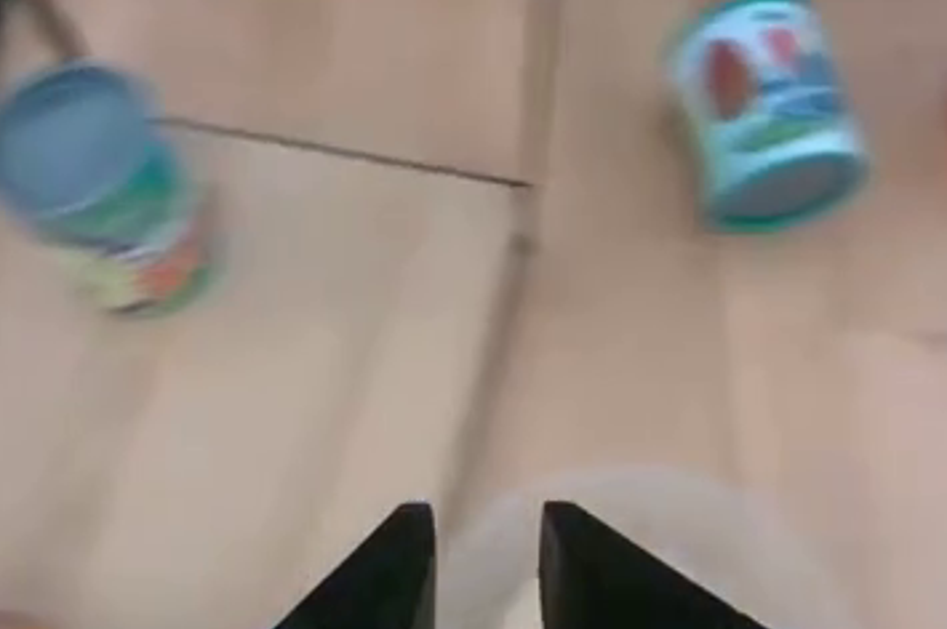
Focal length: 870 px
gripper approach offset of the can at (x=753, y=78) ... 11.2 in
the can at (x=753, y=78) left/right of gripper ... right
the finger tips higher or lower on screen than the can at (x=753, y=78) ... lower
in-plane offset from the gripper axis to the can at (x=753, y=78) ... right: 5.3 in; up: 2.1 in
